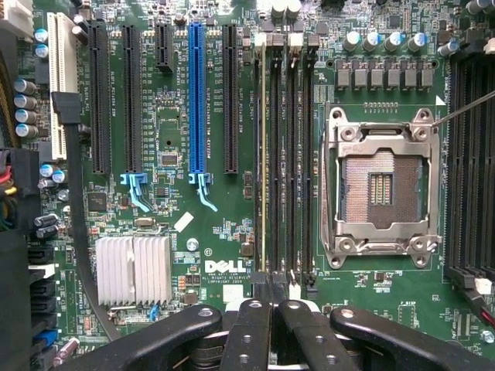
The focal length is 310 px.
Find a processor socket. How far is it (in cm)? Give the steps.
Location: (384, 212)
Edge pixels: (379, 122), (380, 254)
Apparent size = √((380 − 379)² + (254 − 122)²) = 132 px
True size ≈ 8.3 cm
Depth = focal length × true size ÷ apparent size = 310 × 8.3 ÷ 132 = 19.5 cm
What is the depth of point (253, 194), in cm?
19.5
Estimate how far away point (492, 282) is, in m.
0.190
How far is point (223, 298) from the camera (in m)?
0.199
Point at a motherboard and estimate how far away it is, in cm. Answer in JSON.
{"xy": [275, 183], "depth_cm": 19.3}
